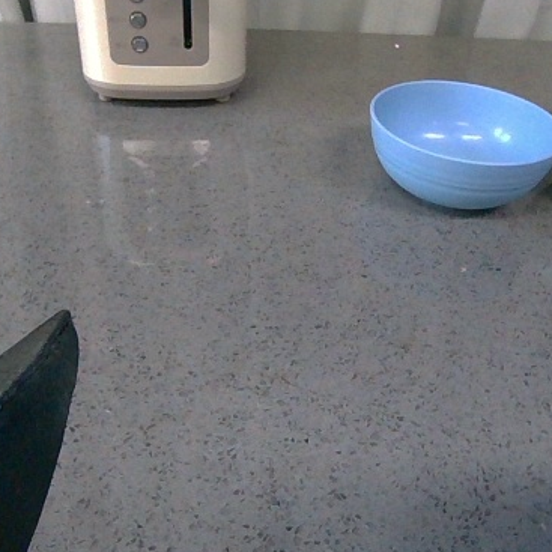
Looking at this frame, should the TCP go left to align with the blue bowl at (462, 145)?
No.

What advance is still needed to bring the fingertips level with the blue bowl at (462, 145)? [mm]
The gripper's remaining advance to be level with the blue bowl at (462, 145) is 359 mm.

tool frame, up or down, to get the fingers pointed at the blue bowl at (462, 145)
To aim directly at the blue bowl at (462, 145), the end effector must shift, in its own frame, down.

